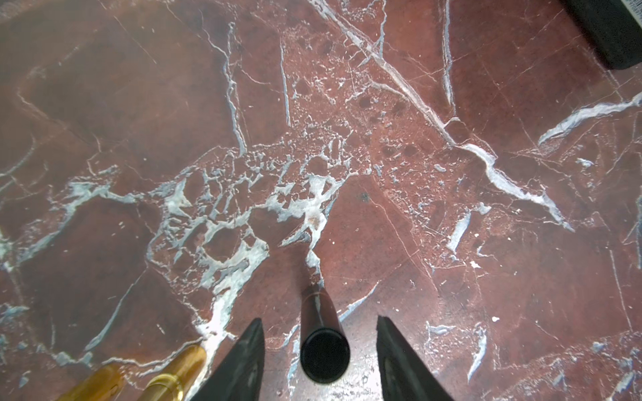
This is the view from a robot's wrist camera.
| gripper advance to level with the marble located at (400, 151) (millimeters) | 119 |
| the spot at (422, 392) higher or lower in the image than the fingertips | lower |
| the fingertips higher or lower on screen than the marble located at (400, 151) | lower |
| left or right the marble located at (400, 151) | right |
